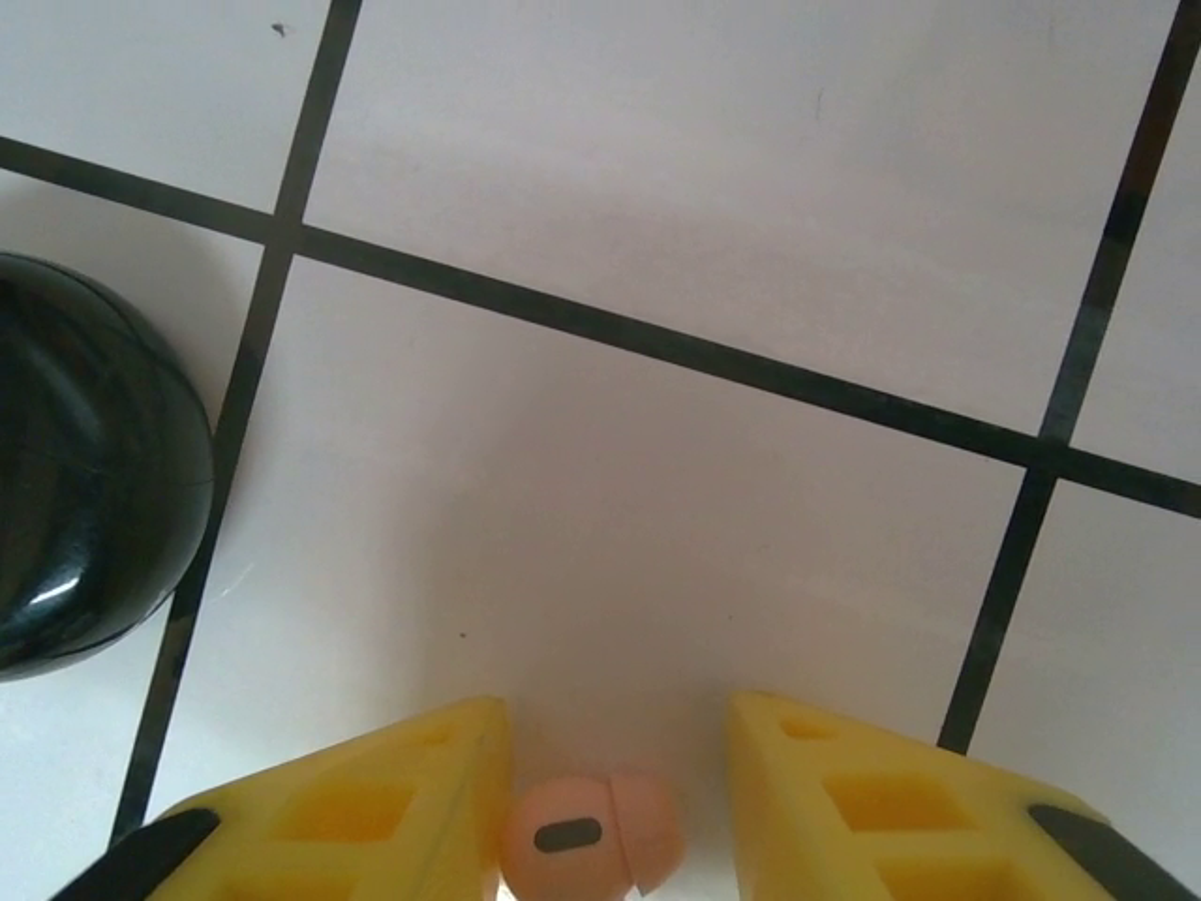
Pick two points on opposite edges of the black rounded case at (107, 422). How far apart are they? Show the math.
Actual size ~ 4.2 cm
Edge pixels: (107, 290), (107, 644)
Size in pixels = 644 - 290 = 354 px
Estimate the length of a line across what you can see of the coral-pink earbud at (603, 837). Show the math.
Actual size ~ 2.1 cm
Edge pixels: (501, 837), (682, 837)
Size in pixels = 682 - 501 = 181 px
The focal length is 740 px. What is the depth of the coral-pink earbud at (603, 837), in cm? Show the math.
Depth = focal length * actual size / size in pixels = 740 * 2.1 / 181 = 8.6 cm
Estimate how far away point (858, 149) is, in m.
0.090
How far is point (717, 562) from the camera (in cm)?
9.3
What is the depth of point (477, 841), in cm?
7.6
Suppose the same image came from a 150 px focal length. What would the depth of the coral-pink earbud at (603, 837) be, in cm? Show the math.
Depth = focal length * actual size / size in pixels = 150 * 2.1 / 181 = 1.7 cm
